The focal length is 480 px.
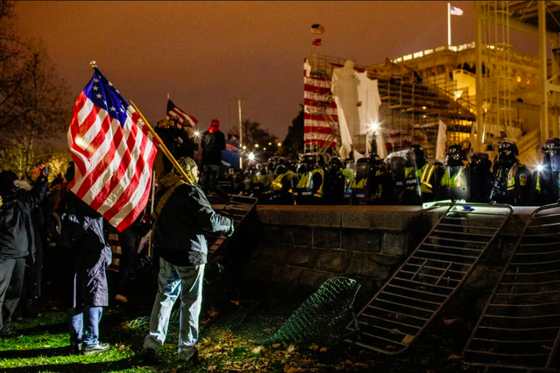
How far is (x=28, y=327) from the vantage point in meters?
7.27

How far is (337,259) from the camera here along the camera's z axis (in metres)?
7.90

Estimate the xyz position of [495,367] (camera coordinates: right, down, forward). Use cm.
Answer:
(210, 176, 468)

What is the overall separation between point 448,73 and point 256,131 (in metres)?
31.2

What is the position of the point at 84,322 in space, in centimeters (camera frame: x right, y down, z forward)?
(-250, 174, 616)

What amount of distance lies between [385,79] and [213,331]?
31.7 metres

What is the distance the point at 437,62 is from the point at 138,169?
151 feet

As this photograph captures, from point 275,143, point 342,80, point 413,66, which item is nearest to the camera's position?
point 342,80

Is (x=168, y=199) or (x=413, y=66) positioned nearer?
(x=168, y=199)

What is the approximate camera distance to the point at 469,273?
5.40 meters

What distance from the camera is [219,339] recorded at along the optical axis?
6469mm

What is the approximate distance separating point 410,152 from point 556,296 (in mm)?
5299

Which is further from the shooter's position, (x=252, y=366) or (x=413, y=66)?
(x=413, y=66)

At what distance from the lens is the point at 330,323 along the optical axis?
19.9 ft

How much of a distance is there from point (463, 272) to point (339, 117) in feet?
62.9

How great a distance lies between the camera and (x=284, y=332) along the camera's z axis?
6.22 metres

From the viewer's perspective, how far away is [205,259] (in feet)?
18.4

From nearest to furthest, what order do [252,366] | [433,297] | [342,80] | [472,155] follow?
[252,366]
[433,297]
[472,155]
[342,80]

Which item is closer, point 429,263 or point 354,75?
point 429,263

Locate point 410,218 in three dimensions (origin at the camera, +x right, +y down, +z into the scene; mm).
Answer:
(1882, 466, 6977)

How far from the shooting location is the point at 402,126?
111 feet

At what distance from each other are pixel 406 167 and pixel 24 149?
2079 centimetres

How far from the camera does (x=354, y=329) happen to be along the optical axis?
5762mm
